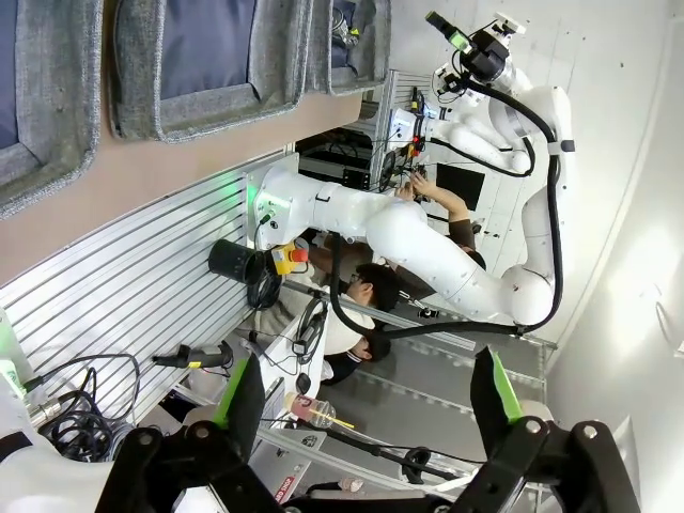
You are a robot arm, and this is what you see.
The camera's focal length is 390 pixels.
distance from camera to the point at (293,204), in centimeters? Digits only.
88.6
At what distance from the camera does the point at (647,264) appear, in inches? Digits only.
90.5
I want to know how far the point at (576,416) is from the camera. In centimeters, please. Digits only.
286.4
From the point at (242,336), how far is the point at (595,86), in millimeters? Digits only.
3362
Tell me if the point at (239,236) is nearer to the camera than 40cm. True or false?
false
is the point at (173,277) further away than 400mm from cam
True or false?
true
